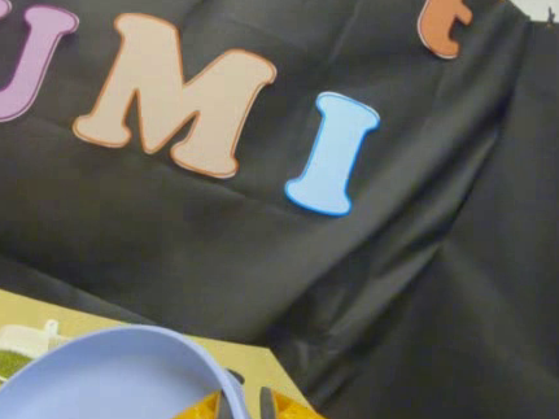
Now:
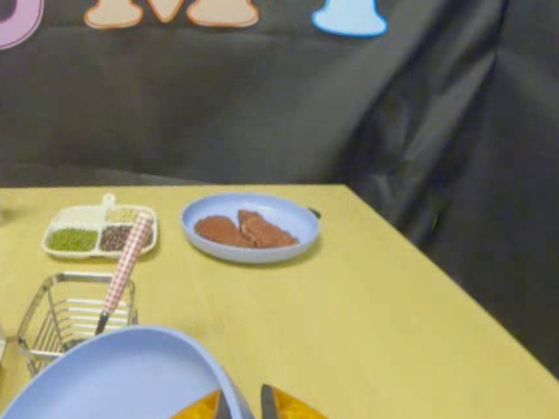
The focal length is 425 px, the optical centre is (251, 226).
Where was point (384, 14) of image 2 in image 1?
[352, 195]
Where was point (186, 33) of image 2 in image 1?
[164, 169]
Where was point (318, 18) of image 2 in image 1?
[290, 187]
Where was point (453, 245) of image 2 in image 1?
[351, 408]
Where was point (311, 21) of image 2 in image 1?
[283, 188]
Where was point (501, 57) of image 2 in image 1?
[444, 248]
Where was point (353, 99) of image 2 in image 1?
[297, 267]
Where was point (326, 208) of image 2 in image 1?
[246, 372]
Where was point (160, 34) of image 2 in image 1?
[139, 163]
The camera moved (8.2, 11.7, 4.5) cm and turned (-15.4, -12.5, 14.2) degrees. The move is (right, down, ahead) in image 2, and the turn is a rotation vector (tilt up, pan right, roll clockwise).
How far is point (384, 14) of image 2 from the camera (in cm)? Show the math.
In image 1: (352, 195)
Lens distortion: too large to triangulate
Depth ≈ 81.6 cm
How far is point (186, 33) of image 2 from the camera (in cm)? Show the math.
In image 1: (164, 169)
Lens distortion: too large to triangulate
Depth ≈ 79.2 cm
